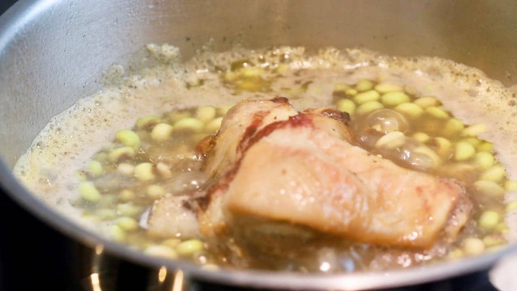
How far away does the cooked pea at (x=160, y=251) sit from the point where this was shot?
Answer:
30.3 cm
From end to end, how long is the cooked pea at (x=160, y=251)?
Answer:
1.1 cm
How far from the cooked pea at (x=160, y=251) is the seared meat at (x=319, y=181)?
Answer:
5.9 cm
